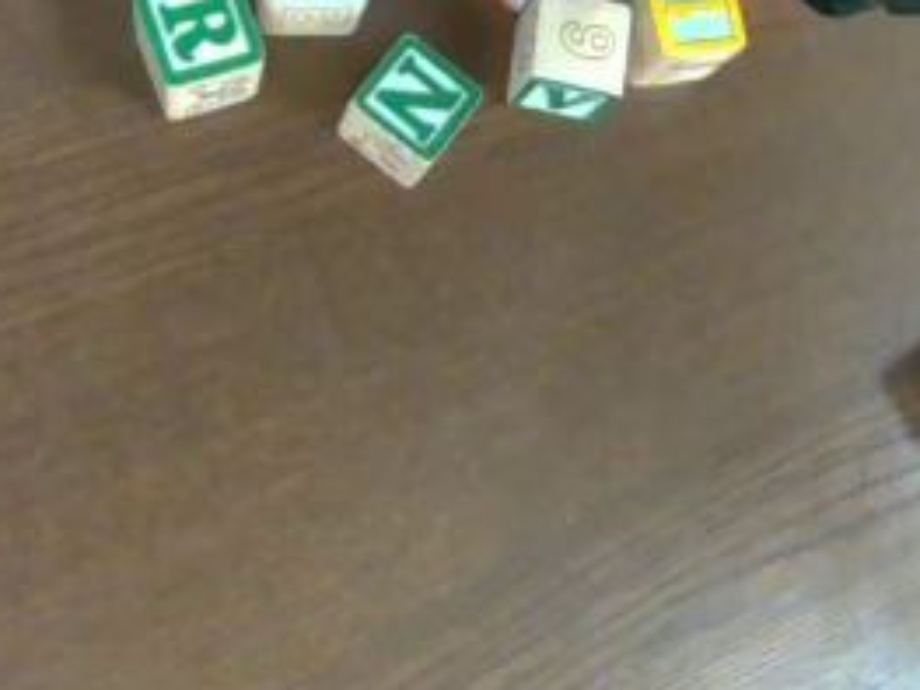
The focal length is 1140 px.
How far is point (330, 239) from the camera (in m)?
0.352
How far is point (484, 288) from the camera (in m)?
0.362
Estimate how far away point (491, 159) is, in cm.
37.0
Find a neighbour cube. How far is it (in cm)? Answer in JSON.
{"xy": [197, 33], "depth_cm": 32.0}
